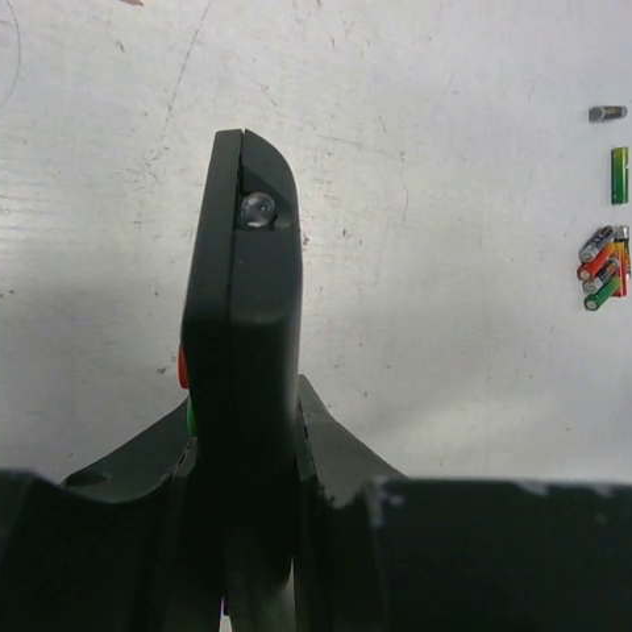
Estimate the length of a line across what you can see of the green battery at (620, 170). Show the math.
Actual size: about 4.3 cm
Edge pixels: (620, 148), (620, 204)
Size in pixels = 204 - 148 = 56 px
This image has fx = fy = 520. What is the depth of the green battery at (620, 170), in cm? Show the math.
Depth = focal length * actual size / size in pixels = 520 * 4.3 / 56 = 39.9 cm
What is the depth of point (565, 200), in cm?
35.9
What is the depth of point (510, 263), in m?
0.323
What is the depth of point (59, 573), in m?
0.031
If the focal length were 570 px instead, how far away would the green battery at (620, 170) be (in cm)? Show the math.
Depth = focal length * actual size / size in pixels = 570 * 4.3 / 56 = 43.8 cm
